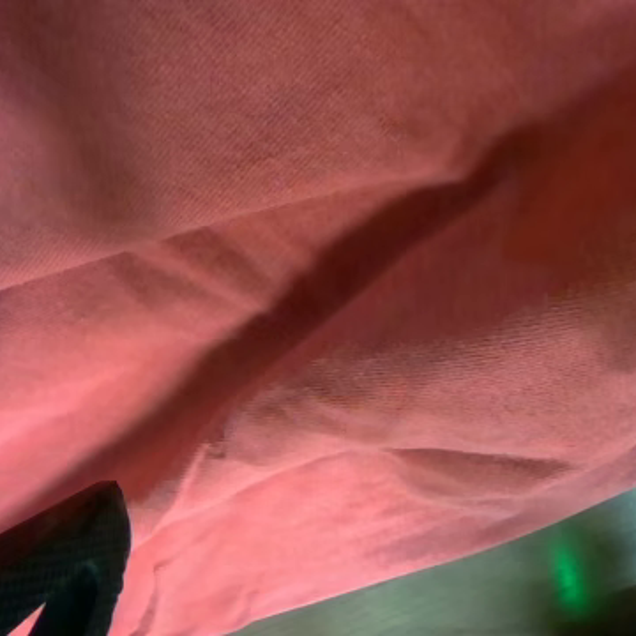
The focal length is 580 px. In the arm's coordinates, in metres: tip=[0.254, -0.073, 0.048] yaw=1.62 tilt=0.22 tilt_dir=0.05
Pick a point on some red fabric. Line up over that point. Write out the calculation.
Red fabric: at (345, 267)
Spot straight below the gripper: (401, 391)
Gap right in the picture ≈ -0.013 m
Gap up in the picture ≈ 0.012 m
Picture right, in the arm's axes = (cos(yaw), sin(yaw)) = (cos(1.62), sin(1.62)) = (-0.049, 0.999)
Picture up, in the arm's axes = (-sin(yaw), cos(yaw)) = (-0.999, -0.049)
Move = gap right × picture right + gap up × picture up = -0.013 × (-0.049, 0.999) + 0.012 × (-0.999, -0.049) = (-0.011, -0.014) m
Goal = tip + move = (0.254, -0.073) + (-0.011, -0.014) = (0.243, -0.087) m
Length of the move = √((-0.011)² + (-0.014)²) = 0.018 m
Lined up before moving (within 0.02 m)? 0.018 < 0.02, so yes
